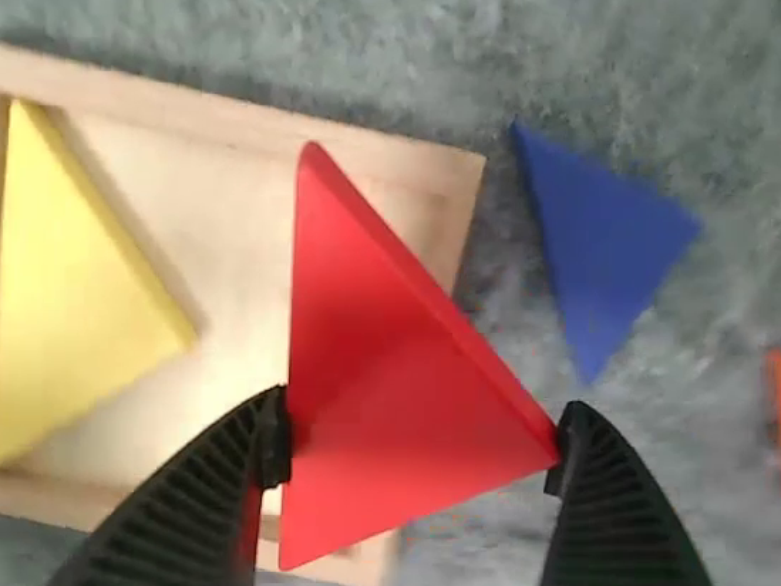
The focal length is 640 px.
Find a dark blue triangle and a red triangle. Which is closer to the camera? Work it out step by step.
Dark blue triangle: pixel (605, 246), depth ~ 14.9 cm
Red triangle: pixel (383, 410), depth ~ 10.8 cm
Comparison: 10.8 < 14.9
Closer: red triangle
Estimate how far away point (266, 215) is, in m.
0.16
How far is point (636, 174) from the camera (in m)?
0.15
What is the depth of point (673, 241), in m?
0.15
